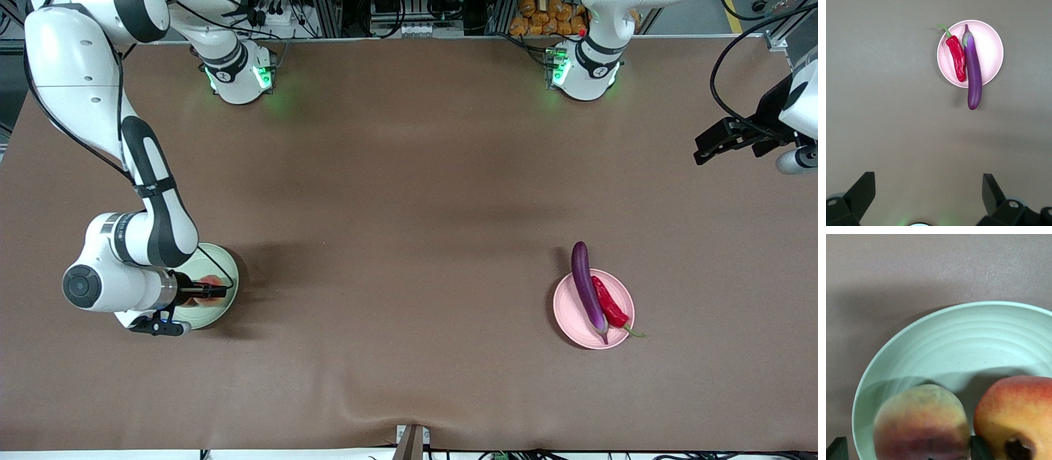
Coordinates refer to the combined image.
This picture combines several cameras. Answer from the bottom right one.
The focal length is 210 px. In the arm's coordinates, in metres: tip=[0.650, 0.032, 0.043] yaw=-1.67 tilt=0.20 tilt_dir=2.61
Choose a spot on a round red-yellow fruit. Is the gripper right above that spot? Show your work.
Round red-yellow fruit: at (1036, 423)
Spot straight below the gripper: (909, 440)
Error right in the image ≈ 0.081 m
Error up in the image ≈ 0.034 m
Image right, in the arm's axes = (cos(yaw), sin(yaw)) = (cos(-1.67), sin(-1.67)) = (-0.099, -0.995)
Image up, in the arm's axes = (-sin(yaw), cos(yaw)) = (0.995, -0.099)
Move = error right * image right + error up * image up = 0.081 * (-0.099, -0.995) + 0.034 * (0.995, -0.099) = (0.026, -0.084) m
New position = tip + move = (0.650, 0.032) + (0.026, -0.084) = (0.676, -0.052) m
Length of the move = sqrt(0.026^2 + (-0.084)^2) = 0.088 m
Lined up (within 0.02 m)? 0.088 >= 0.02, so no
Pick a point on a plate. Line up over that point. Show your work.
Plate: at (966, 346)
Spot straight below the gripper: (909, 440)
Error right in the image ≈ 0.046 m
Error up in the image ≈ 0.066 m
Image right, in the arm's axes = (cos(yaw), sin(yaw)) = (cos(-1.67), sin(-1.67)) = (-0.099, -0.995)
Image up, in the arm's axes = (-sin(yaw), cos(yaw)) = (0.995, -0.099)
Move = error right * image right + error up * image up = 0.046 * (-0.099, -0.995) + 0.066 * (0.995, -0.099) = (0.061, -0.052) m
New position = tip + move = (0.650, 0.032) + (0.061, -0.052) = (0.711, -0.020) m
Length of the move = sqrt(0.061^2 + (-0.052)^2) = 0.080 m
Lined up before moving (within 0.02 m)? 0.080 >= 0.02, so no
